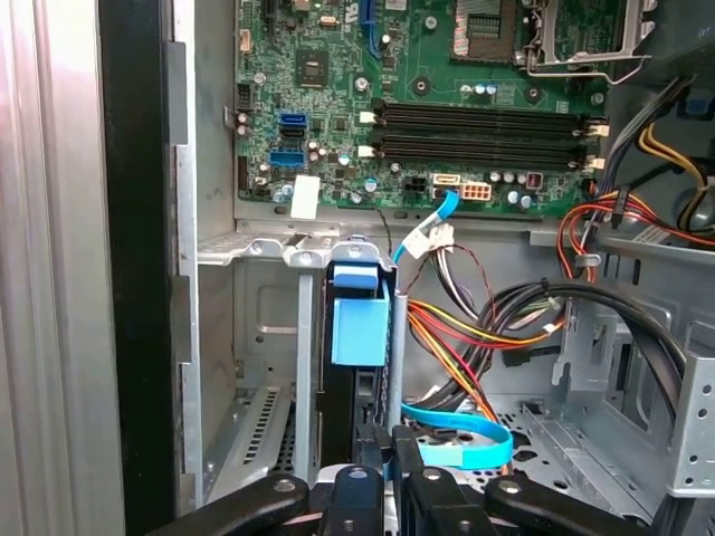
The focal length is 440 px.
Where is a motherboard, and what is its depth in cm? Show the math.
Pixel: (400, 101)
Edges: (236, 108), (602, 108)
Span in pixels = 602 - 236 = 366 px
Physical span ~ 24.2 cm
Distance from the camera = focal length * physical span / span in pixels = 440 * 24.2 / 366 = 29.1 cm
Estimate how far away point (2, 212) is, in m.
0.310
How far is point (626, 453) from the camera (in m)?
0.261
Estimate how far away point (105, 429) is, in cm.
34.2
